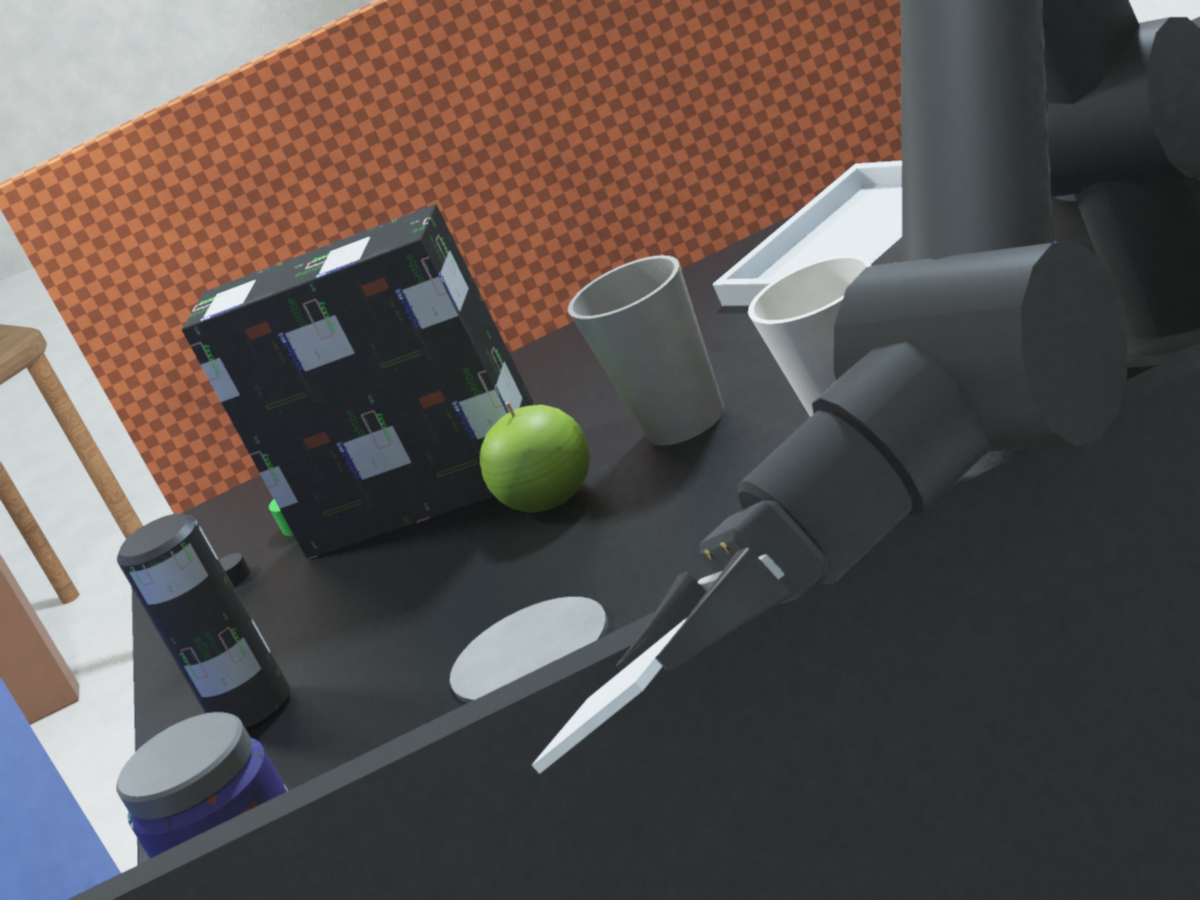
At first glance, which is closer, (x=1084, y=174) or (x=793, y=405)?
(x=1084, y=174)

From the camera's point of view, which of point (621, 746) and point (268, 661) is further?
point (268, 661)

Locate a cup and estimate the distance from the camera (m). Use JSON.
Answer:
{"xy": [651, 347], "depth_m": 1.594}

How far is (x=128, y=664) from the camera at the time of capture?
327.9 cm

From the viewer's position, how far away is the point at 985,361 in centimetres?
103.7

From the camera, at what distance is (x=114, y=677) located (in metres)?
3.262

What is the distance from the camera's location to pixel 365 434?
5.475ft

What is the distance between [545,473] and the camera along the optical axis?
5.210ft

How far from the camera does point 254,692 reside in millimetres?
1517

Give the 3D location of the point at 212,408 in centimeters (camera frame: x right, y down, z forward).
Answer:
(-34.0, -3.6, 219.5)

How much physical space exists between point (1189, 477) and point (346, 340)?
0.658 meters

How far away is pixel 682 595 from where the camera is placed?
1103 mm

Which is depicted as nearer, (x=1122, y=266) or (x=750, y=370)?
(x=1122, y=266)

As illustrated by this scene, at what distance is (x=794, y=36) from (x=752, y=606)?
1.260m

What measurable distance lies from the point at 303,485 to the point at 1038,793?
658 mm

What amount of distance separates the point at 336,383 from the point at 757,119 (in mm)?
672

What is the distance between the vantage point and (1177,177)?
1.335 m

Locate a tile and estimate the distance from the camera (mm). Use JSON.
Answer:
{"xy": [605, 703], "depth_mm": 1016}

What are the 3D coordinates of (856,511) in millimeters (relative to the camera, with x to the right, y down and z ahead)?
(107, 26, 1043)
